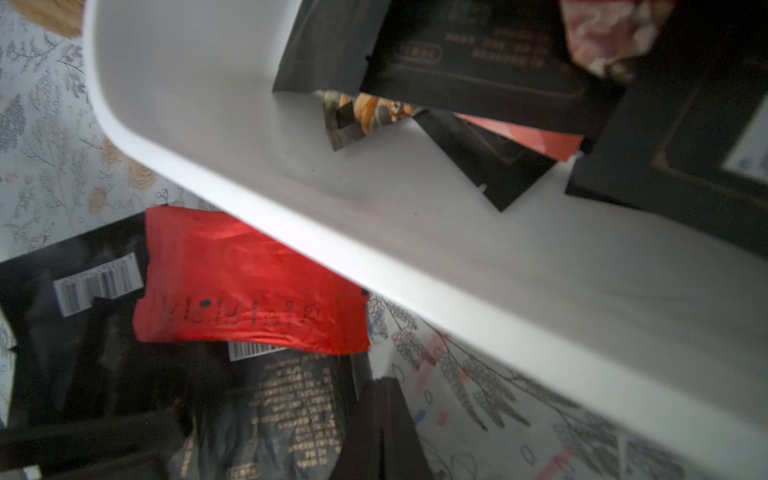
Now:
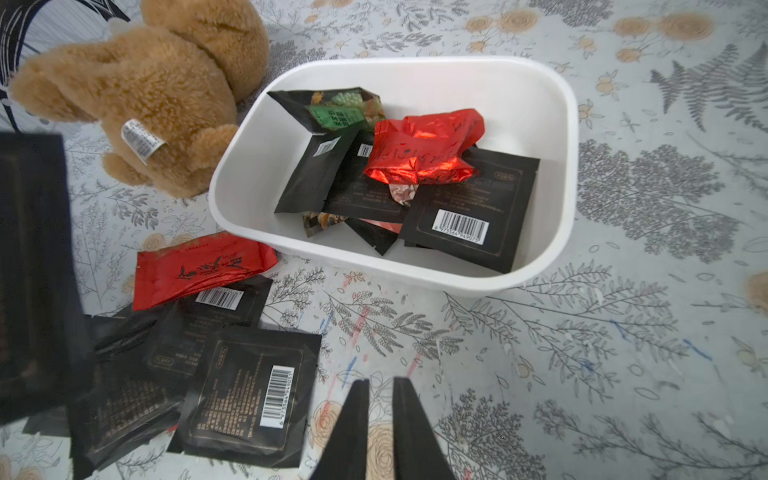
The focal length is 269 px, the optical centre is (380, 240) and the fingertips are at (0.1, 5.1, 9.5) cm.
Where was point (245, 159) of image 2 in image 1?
out of view
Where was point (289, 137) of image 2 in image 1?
out of view
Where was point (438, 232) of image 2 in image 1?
[743, 179]
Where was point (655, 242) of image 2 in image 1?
out of view
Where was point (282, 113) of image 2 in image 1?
out of view
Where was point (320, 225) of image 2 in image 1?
[358, 124]
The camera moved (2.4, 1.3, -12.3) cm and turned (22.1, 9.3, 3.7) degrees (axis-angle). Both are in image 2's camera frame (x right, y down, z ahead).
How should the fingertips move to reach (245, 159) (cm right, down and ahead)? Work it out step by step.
Match in image 1: out of view, so can't triangulate
Estimated depth ≈ 22.9 cm
Right of the camera ≈ -11.5 cm
Down from the camera ≈ -6.4 cm
Offset = (right, down, depth) - fingertips = (-11.5, -6.4, 22.9) - (0.1, 5.1, 9.5) = (-11.6, -11.5, 13.4) cm
Between the fingers? no
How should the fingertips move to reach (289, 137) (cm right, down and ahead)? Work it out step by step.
Match in image 1: out of view, so can't triangulate
Estimated depth ≈ 26.9 cm
Right of the camera ≈ -9.1 cm
Down from the camera ≈ -9.6 cm
Offset = (right, down, depth) - fingertips = (-9.1, -9.6, 26.9) - (0.1, 5.1, 9.5) = (-9.2, -14.7, 17.4) cm
Between the fingers? no
